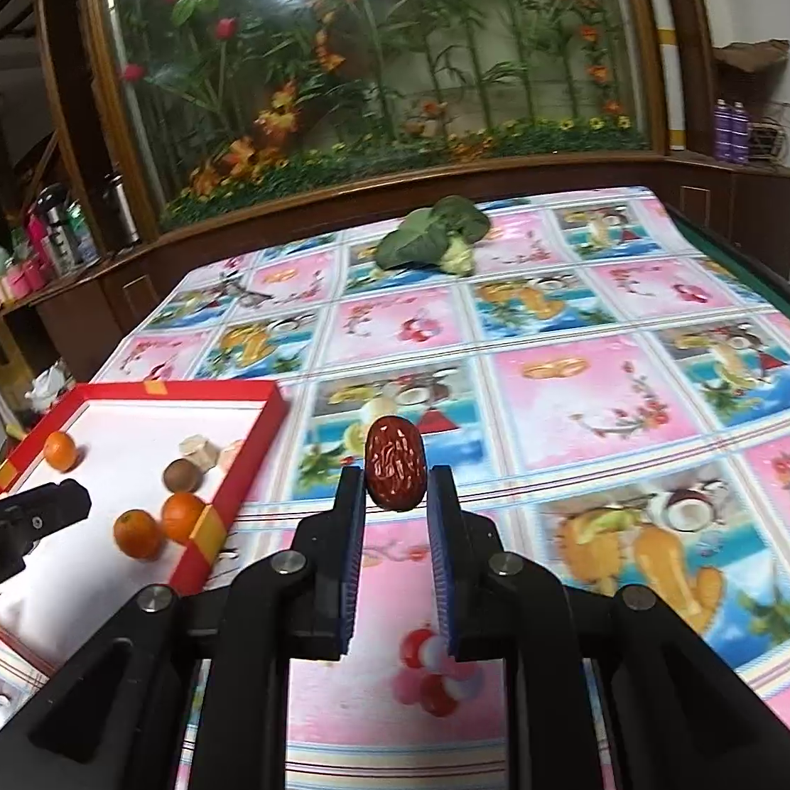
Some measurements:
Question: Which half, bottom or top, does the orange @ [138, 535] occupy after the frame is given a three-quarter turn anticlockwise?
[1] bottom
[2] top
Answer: [2] top

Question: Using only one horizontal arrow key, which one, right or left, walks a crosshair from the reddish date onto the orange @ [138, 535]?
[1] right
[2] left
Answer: [2] left

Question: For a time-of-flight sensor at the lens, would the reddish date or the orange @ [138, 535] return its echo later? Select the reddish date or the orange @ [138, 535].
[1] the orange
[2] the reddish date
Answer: [1] the orange

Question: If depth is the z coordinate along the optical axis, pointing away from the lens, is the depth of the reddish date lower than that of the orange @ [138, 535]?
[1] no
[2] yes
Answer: [2] yes

